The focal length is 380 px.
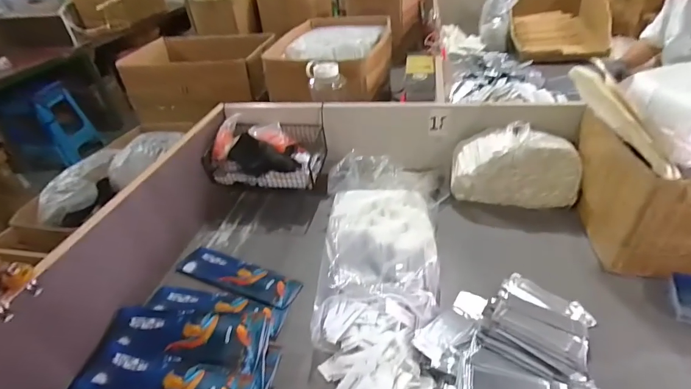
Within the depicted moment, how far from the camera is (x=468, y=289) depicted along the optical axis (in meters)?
0.702

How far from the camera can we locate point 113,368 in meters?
0.612

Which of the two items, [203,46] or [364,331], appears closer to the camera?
[364,331]

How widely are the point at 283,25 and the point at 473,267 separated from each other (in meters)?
1.513

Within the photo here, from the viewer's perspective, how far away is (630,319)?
2.006ft

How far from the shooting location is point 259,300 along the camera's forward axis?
0.704 meters

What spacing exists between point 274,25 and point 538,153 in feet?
4.717

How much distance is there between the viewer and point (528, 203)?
33.69 inches

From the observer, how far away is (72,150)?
240.9 cm

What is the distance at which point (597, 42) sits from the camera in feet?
6.155

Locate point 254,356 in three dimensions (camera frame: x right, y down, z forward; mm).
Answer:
(-138, 246, 570)

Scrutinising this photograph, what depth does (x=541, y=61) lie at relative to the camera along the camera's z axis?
1.505 metres

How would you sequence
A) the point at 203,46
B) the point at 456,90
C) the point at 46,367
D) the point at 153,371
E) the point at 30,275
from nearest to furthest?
the point at 30,275 → the point at 153,371 → the point at 46,367 → the point at 456,90 → the point at 203,46

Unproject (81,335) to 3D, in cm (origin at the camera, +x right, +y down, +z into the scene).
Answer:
(-50.0, 26.6, 71.5)

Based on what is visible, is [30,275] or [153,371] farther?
[153,371]

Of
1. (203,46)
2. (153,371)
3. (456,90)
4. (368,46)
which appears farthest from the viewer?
(203,46)

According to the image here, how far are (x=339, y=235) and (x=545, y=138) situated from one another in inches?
19.61

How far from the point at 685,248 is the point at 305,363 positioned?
2.174ft

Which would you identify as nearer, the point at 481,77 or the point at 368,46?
the point at 368,46

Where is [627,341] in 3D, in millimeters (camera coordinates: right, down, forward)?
(439, 229, 581)

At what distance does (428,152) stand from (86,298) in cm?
76.7

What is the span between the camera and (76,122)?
2359 millimetres

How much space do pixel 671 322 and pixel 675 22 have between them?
3.523 ft
